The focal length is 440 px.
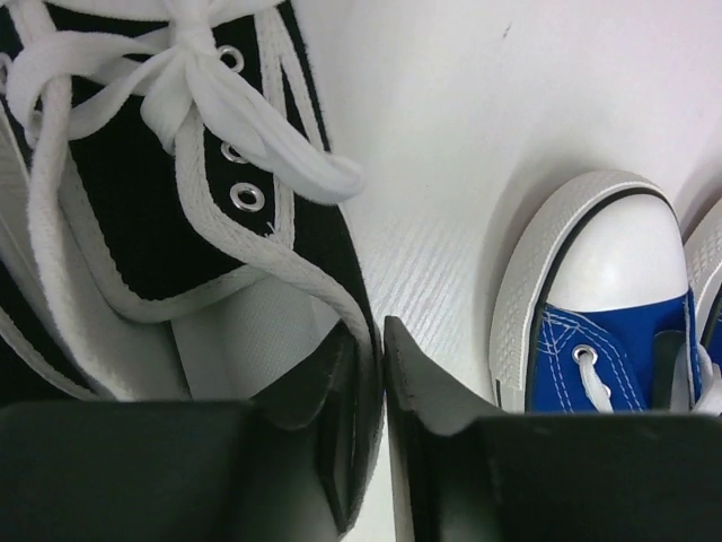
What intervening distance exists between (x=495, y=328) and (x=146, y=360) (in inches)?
5.83

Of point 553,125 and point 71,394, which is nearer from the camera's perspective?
point 71,394

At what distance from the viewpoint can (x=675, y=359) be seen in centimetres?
18.4

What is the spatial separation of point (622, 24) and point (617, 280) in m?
0.123

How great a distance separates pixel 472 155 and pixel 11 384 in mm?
184

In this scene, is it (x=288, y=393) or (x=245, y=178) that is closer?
(x=288, y=393)

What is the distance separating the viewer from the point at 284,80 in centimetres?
12.9

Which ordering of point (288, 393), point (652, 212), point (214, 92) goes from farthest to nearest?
1. point (652, 212)
2. point (214, 92)
3. point (288, 393)

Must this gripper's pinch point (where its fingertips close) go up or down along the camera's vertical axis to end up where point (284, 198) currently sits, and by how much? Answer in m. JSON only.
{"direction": "up", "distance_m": 0.039}

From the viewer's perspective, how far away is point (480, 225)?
0.674 feet

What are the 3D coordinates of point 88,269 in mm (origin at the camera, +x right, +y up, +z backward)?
(-72, 1, -113)

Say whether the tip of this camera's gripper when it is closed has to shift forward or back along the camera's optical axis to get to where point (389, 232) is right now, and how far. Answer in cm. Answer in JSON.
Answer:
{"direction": "forward", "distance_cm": 4.7}

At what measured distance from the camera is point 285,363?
18.7 centimetres

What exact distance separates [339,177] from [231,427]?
94 millimetres

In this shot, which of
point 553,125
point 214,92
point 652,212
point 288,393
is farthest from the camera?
point 553,125

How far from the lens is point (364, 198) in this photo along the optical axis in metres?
0.190

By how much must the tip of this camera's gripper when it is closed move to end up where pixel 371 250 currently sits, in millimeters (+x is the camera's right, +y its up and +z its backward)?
(1, 29, -46)

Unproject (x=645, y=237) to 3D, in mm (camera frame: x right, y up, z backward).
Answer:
(115, 14, -180)

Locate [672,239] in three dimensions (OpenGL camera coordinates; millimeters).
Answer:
(130, 13, -185)

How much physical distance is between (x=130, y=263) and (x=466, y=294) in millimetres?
145

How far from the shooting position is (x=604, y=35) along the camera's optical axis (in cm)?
20.3

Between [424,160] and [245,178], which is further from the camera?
[424,160]

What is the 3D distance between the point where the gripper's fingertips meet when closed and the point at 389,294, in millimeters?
54

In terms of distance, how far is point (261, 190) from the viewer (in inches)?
4.65

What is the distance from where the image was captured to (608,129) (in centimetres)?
21.2

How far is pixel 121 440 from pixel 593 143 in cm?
23.3

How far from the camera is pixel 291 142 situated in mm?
113
